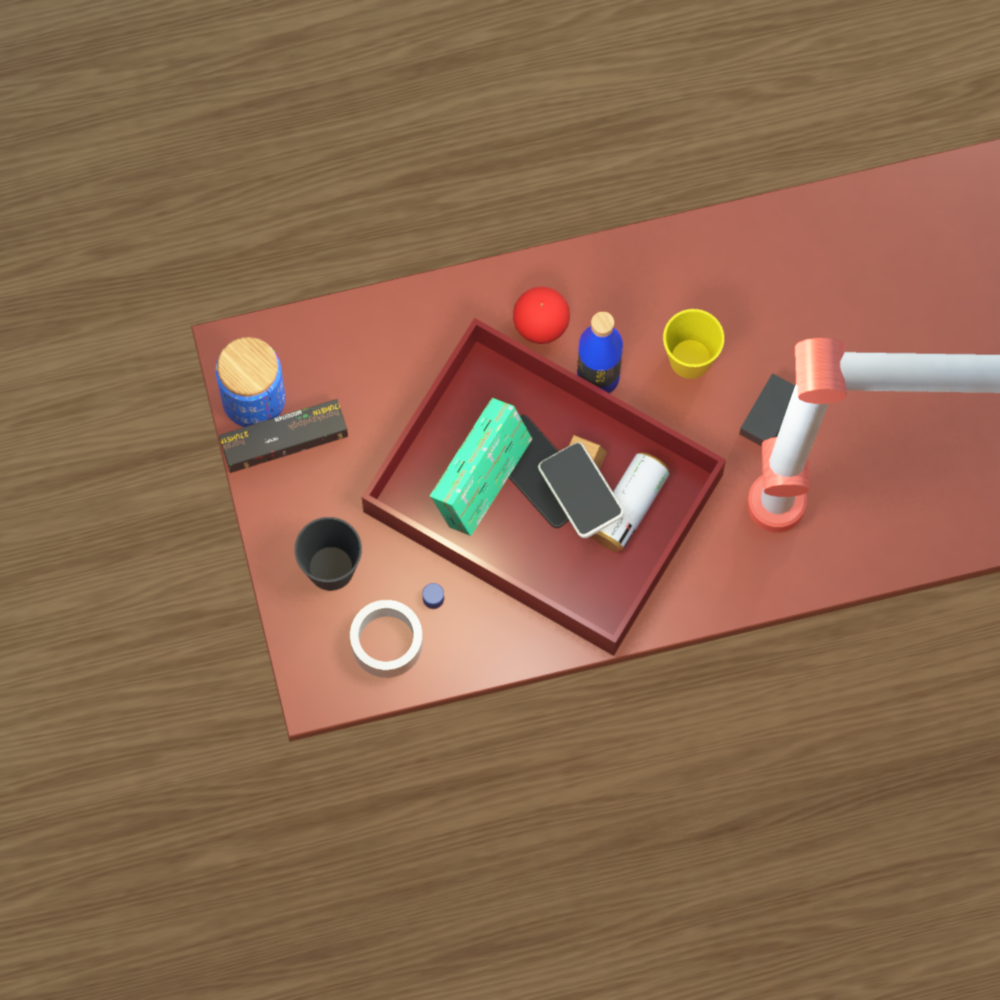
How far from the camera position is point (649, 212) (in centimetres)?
659.6

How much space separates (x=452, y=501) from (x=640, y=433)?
311 mm

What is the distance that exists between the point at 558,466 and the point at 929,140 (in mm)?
1452

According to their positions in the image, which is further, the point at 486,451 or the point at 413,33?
the point at 413,33

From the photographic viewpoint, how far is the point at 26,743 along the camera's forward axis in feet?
20.808

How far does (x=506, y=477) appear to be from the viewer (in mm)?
5480

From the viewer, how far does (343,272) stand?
6.566 meters

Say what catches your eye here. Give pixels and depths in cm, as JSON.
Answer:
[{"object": "cup", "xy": [693, 342], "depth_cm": 556.6}, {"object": "cylinder", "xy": [433, 596], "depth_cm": 543.6}]

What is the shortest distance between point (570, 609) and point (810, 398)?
2.168 feet

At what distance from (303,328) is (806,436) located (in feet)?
2.705

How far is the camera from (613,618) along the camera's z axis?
5455mm

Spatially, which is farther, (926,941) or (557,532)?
(926,941)

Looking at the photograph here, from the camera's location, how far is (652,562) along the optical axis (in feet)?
17.971

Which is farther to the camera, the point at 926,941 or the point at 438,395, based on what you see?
the point at 926,941

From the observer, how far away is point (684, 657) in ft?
20.942

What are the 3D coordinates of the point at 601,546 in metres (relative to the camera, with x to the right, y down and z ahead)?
(0.140, 0.064, 5.484)

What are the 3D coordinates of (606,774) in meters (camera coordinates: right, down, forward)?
(0.169, 0.436, 6.329)

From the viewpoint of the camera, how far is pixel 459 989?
20.449 ft
